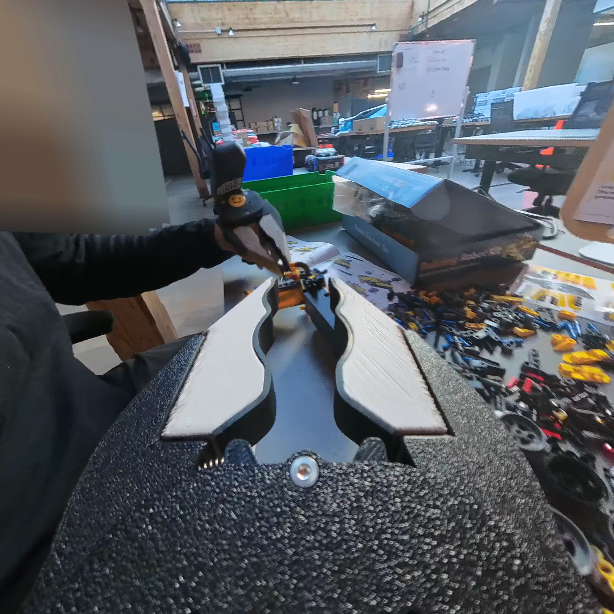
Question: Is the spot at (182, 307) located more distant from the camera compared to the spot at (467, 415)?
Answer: yes

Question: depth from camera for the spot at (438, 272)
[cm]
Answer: Depth: 40.1 centimetres.

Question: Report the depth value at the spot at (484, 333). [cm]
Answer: 29.4 centimetres or so.

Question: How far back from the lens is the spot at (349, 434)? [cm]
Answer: Around 7.6 centimetres.

